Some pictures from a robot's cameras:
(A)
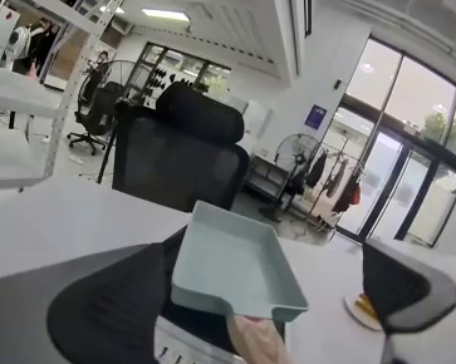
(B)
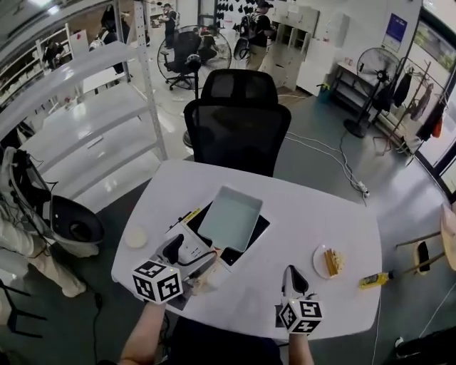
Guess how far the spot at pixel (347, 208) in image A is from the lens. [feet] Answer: 10.1 feet
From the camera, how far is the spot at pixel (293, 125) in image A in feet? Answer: 11.0 feet
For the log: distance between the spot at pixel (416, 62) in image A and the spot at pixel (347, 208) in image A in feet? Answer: 12.4 feet
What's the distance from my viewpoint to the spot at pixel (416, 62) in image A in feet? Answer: 7.7 feet
